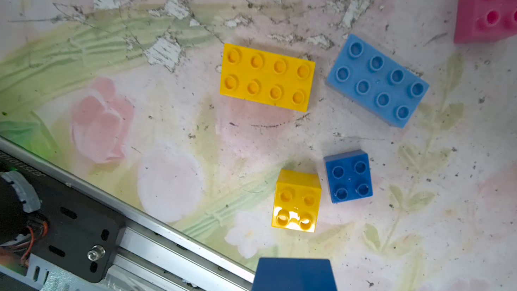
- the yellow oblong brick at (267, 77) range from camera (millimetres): 164
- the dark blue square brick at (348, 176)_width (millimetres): 32
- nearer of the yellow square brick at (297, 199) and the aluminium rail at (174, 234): yellow square brick
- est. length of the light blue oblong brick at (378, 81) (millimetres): 64
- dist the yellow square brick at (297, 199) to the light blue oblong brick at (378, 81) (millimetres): 93
